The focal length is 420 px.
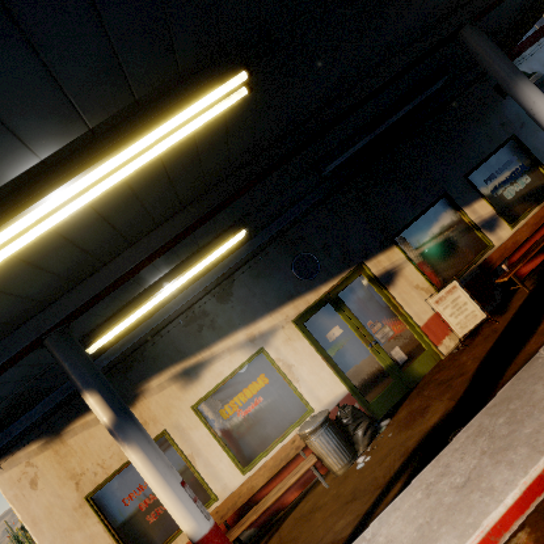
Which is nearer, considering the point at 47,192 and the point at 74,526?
the point at 47,192

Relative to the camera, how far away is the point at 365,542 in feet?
15.5

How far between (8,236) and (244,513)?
693 cm

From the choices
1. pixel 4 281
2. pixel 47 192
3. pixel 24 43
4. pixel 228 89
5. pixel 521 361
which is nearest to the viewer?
pixel 24 43

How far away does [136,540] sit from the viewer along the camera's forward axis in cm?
754

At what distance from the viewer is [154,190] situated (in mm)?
3787

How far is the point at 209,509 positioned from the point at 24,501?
3.16 m

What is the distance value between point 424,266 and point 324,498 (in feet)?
15.9

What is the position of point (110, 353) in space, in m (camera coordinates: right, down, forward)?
(-2.93, 1.48, 7.83)

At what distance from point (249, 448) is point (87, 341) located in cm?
369

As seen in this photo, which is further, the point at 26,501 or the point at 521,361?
the point at 26,501

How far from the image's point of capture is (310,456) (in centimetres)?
764

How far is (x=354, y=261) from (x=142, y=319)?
4.30m

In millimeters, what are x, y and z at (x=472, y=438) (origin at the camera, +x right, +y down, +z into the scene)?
(2359, 1945, 4877)

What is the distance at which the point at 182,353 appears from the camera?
8102 millimetres

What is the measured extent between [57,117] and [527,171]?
33.0ft

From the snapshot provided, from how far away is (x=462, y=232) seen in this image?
8.96 meters

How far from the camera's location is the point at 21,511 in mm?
7467

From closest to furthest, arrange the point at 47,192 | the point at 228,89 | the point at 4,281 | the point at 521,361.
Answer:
the point at 47,192 → the point at 228,89 → the point at 4,281 → the point at 521,361

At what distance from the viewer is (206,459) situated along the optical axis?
7.79 metres

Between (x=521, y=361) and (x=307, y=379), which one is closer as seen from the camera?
(x=521, y=361)

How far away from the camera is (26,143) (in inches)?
91.1

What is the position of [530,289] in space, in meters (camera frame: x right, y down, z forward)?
(5.14, 0.33, 8.14)
